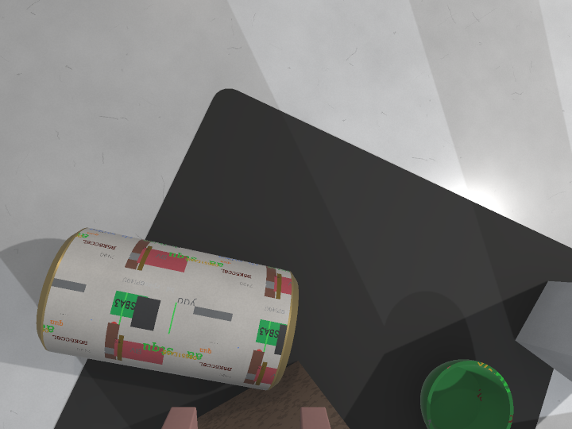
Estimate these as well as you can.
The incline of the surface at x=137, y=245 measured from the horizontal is 63 deg.
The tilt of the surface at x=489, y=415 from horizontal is 69 deg.
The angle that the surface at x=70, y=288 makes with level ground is 7 deg.
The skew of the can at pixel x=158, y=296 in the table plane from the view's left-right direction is 12 deg.
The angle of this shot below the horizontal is 80 deg.
